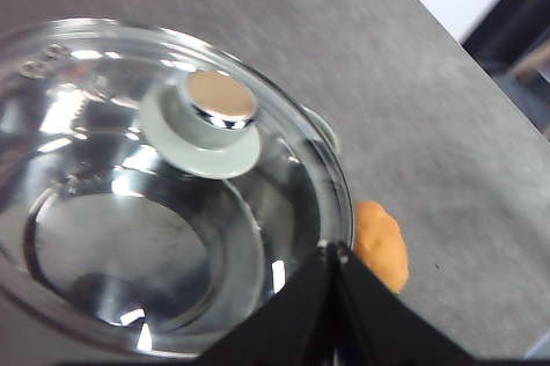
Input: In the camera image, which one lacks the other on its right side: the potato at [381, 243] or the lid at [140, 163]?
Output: the potato
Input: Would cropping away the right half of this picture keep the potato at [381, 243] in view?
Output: no
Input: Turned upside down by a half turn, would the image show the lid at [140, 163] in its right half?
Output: yes
